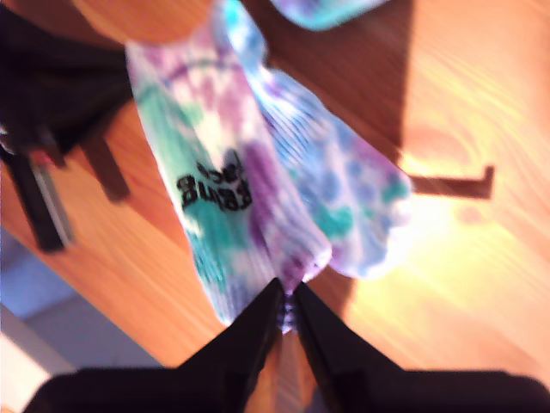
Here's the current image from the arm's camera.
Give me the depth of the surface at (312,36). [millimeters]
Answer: About 223 millimeters
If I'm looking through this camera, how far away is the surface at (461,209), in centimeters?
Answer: About 22 centimeters
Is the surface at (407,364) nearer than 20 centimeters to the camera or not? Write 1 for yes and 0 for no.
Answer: 0
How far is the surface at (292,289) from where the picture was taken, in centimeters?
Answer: About 12 centimeters
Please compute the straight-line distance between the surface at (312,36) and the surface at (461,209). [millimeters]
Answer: About 129 millimeters
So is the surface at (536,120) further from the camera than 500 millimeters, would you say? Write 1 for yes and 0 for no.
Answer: 0
